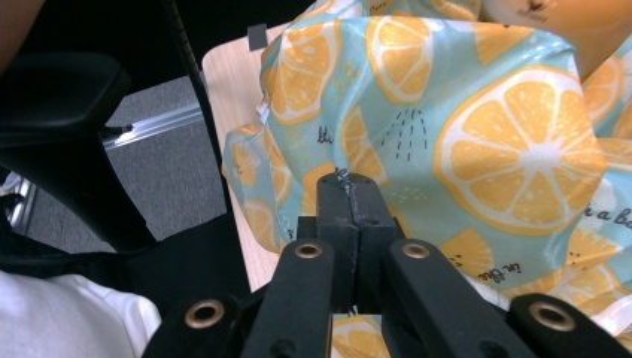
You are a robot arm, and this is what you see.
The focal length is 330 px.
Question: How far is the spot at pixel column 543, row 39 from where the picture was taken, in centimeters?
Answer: 8.7 centimeters

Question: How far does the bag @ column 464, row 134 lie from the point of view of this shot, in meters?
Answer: 0.090 meters

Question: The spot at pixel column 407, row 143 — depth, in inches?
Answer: 3.8 inches

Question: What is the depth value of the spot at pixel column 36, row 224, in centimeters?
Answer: 106.4 centimeters

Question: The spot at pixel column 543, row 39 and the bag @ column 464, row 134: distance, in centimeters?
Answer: 3.3 centimeters

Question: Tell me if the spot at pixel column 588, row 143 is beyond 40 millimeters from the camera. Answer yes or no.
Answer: yes

